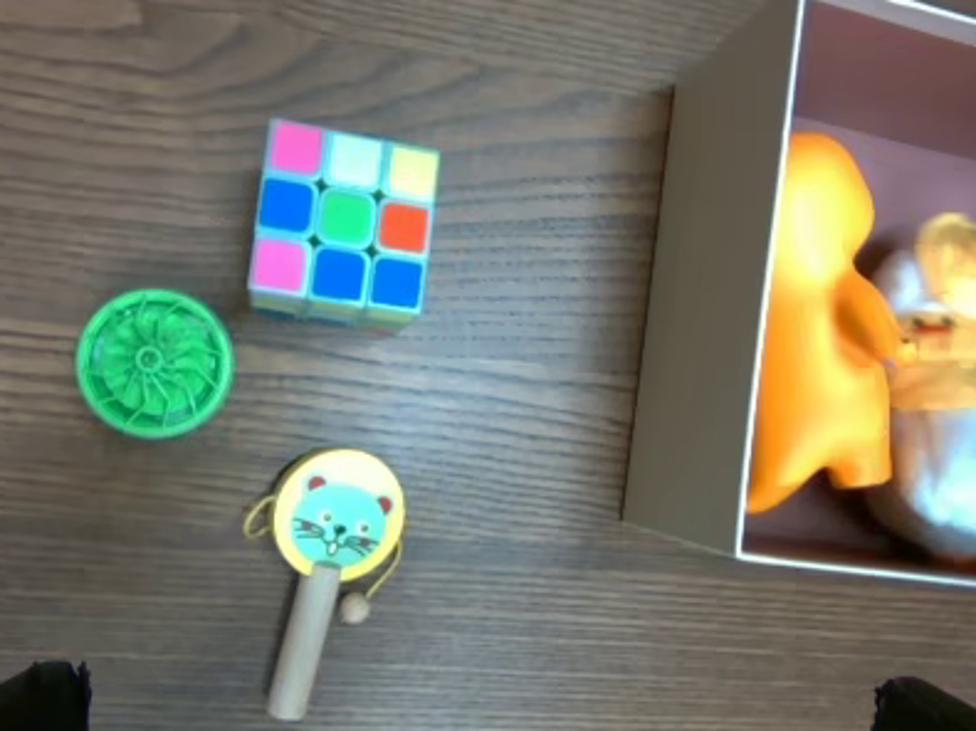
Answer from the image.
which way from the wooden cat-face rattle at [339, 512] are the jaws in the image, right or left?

right

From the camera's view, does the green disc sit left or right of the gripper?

left

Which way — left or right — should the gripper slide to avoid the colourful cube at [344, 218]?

right

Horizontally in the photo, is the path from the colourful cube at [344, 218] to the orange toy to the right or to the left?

right

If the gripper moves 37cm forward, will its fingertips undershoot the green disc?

No

